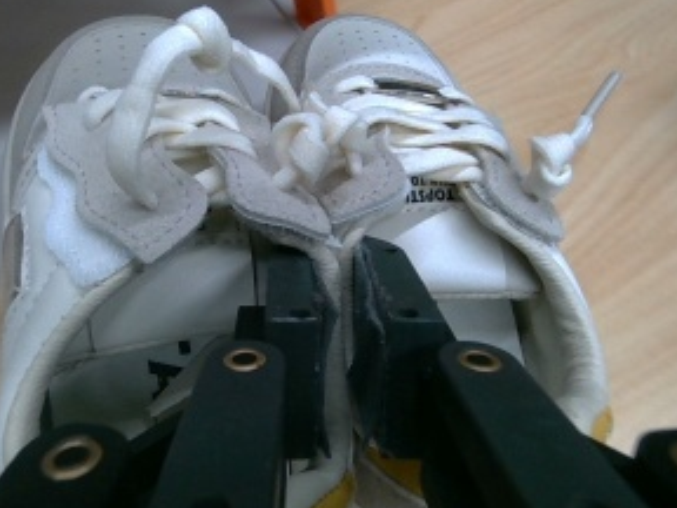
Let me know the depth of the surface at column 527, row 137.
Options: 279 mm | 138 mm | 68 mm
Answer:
279 mm
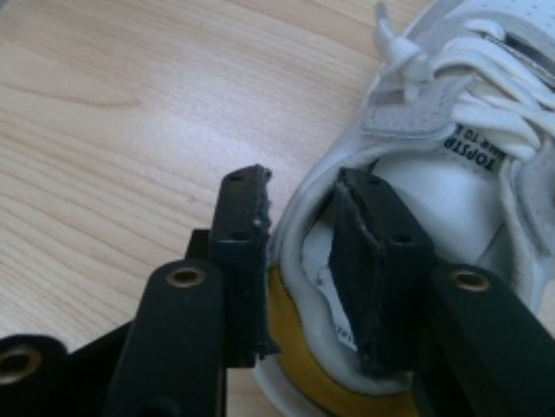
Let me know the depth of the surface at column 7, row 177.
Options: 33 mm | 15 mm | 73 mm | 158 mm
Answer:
158 mm
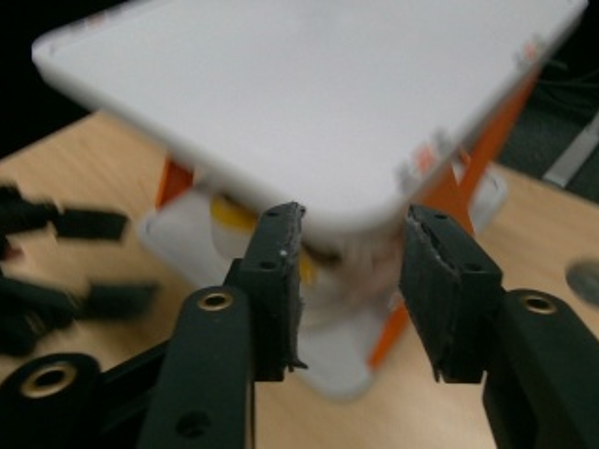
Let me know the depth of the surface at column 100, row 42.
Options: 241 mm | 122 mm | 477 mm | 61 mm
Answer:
241 mm
